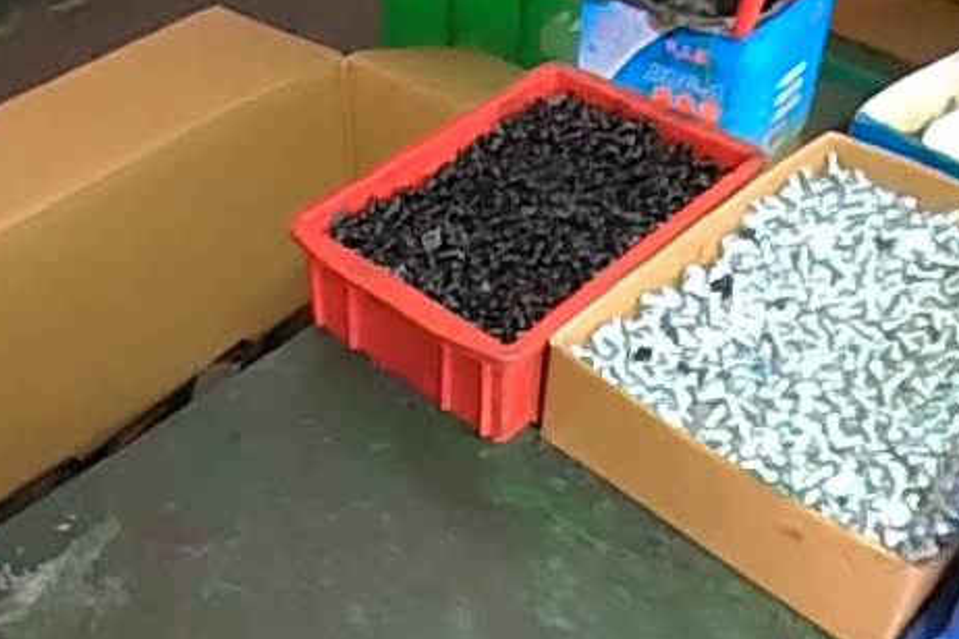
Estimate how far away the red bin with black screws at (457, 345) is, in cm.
54.8
